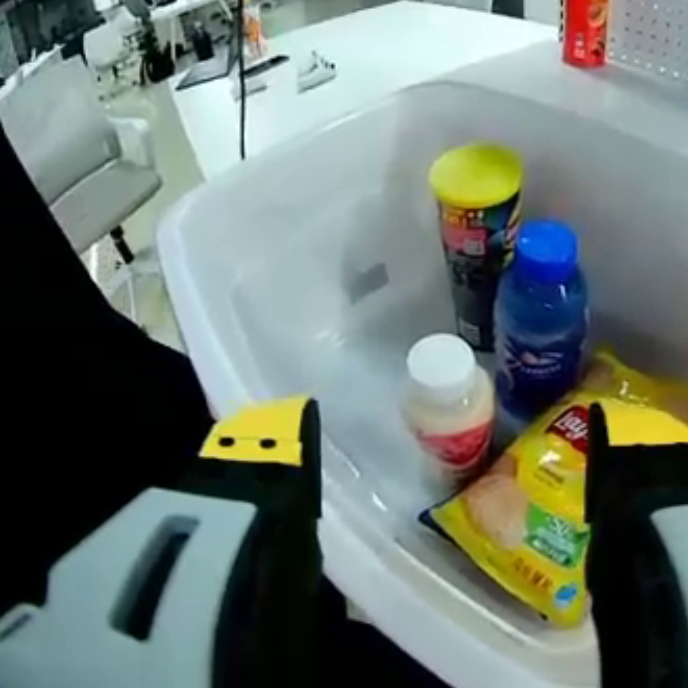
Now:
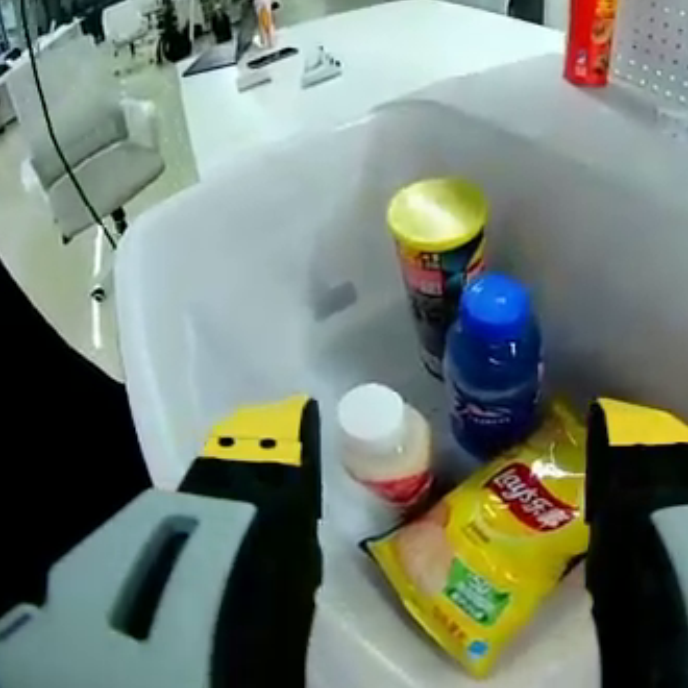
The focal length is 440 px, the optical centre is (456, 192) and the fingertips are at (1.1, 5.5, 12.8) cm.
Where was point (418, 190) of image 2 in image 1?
[458, 153]
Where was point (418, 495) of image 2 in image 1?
[480, 451]
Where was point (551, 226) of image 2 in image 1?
[579, 183]
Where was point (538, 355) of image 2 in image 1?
[585, 299]
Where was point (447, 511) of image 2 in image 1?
[513, 461]
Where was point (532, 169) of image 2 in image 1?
[554, 135]
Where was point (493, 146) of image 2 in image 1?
[516, 115]
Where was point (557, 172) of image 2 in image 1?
[583, 131]
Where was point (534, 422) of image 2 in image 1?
[582, 369]
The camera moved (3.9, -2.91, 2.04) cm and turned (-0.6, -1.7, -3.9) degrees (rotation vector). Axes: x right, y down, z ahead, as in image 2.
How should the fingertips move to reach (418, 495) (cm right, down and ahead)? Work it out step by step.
Match in image 1: (480, 451)
Lens distortion: too large to triangulate
Depth ≈ 25.6 cm
Right of the camera ≈ -2.7 cm
Down from the camera ≈ 21.4 cm
Offset = (right, down, depth) − fingertips = (-2.7, 21.4, 25.6) − (1.1, 5.5, 12.8) = (-3.8, 15.9, 12.8) cm
Between the fingers? no
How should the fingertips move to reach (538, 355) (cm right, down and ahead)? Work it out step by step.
Match in image 1: (585, 299)
Lens distortion: small
Corrected for the turn = (585, 299) rotated by (0.6, 1.7, 3.9) degrees = (591, 304)
Shift in x = 591 − 538 = 53 px
Pixels from centre = 591 − 456 = 135 px
Depth = (focal length × move right − pixels from centre × move ahead) / shift = (440 × 3.9 − 135 × 2.04) / 53 = (1716 − 275.4) / 53 = 1440.6 / 53 = 27.2 cm
Right of the camera ≈ 5.4 cm
Down from the camera ≈ 10.7 cm
Offset = (right, down, depth) − fingertips = (5.4, 10.7, 27.2) − (1.1, 5.5, 12.8) = (4.3, 5.2, 14.4) cm
Between the fingers? no
